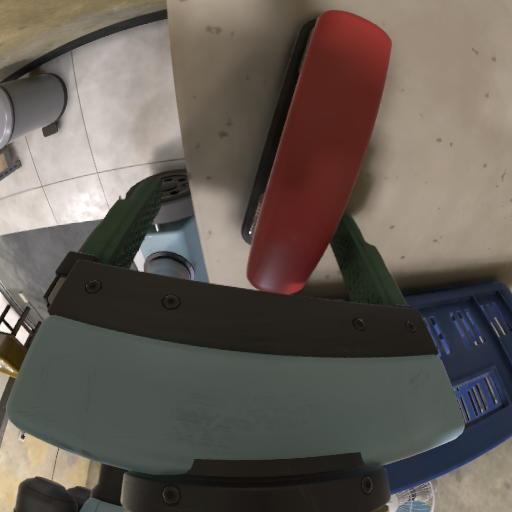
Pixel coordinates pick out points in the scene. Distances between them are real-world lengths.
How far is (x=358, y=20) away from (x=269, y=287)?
0.428ft

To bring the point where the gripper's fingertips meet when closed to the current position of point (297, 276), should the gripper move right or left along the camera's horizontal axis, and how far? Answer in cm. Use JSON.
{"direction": "right", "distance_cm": 2.4}

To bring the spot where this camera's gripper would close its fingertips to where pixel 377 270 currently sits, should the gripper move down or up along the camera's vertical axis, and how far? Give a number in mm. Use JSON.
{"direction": "down", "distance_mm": 34}

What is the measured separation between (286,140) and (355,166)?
3.0 cm

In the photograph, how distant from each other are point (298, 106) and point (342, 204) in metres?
0.044

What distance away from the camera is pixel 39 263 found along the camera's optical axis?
1.354 meters

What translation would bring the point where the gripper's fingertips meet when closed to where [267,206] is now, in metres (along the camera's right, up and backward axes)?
(0.008, -0.007, 0.044)

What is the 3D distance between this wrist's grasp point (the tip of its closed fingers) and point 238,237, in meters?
0.037

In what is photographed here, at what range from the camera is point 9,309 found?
1.659 metres

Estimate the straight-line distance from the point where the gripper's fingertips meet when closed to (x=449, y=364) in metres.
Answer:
0.199

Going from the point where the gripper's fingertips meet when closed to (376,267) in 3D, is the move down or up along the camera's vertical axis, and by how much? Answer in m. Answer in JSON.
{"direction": "down", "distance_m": 0.033}

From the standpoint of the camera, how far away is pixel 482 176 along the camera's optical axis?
0.480 ft

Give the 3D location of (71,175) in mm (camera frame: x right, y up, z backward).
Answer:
(-903, 394, -1008)

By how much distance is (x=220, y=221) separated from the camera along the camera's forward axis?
174 millimetres

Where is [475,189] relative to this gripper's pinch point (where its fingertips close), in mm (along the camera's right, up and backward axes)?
(182, 27, -4)

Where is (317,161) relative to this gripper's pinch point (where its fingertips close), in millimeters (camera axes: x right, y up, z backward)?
(26, 8, 57)

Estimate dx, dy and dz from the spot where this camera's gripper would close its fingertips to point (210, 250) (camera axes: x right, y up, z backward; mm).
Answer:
(-30, -24, -39)

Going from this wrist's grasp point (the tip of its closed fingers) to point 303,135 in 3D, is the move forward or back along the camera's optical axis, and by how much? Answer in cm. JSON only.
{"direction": "back", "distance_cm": 6.2}

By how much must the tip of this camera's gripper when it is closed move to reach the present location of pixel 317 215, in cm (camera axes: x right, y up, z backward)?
(2.9, -1.1, 4.5)

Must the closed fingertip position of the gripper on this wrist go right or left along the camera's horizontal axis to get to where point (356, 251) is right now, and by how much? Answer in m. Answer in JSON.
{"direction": "right", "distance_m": 0.054}
